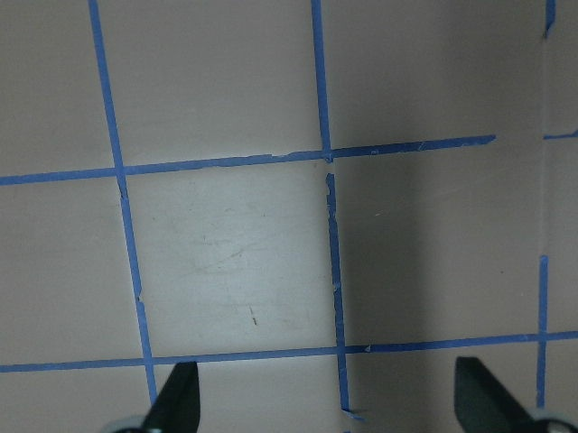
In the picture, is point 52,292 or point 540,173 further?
point 52,292

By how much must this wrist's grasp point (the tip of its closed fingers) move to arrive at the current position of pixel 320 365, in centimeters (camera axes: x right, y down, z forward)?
(2.3, 12.5, 35.8)

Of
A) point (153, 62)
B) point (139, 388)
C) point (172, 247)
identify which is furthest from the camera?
point (139, 388)

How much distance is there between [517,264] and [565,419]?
0.212 metres

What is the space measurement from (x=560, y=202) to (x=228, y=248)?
383 millimetres

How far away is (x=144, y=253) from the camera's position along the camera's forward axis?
500 millimetres

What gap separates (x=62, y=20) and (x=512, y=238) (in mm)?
558

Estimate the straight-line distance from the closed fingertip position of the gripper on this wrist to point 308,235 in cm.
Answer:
33.1

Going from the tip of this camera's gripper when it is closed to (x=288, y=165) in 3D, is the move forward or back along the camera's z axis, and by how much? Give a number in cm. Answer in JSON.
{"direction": "forward", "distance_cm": 31.5}

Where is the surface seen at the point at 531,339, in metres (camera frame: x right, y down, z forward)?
(0.288, 0.146, 0.502)

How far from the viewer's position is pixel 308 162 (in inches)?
18.66

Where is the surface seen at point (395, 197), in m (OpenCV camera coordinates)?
(0.118, -0.024, 0.477)

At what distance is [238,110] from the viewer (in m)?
0.466

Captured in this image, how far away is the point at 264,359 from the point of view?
51.9cm

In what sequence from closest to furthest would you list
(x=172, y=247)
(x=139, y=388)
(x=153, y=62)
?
1. (x=153, y=62)
2. (x=172, y=247)
3. (x=139, y=388)

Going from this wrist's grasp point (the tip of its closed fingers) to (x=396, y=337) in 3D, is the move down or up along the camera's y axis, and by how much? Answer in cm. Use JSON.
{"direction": "down", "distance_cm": 8.8}

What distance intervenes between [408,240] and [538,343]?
0.205 metres

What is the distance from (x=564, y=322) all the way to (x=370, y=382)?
0.241 metres

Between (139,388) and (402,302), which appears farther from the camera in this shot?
(139,388)

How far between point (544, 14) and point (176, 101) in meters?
0.404

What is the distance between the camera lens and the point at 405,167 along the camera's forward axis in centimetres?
47.1

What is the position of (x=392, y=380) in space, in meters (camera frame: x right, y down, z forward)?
(0.125, 0.201, 0.518)

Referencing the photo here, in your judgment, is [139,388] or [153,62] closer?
[153,62]

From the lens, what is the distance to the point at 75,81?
466 mm

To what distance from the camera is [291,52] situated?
0.453 m

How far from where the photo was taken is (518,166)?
46.7cm

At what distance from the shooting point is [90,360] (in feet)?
1.730
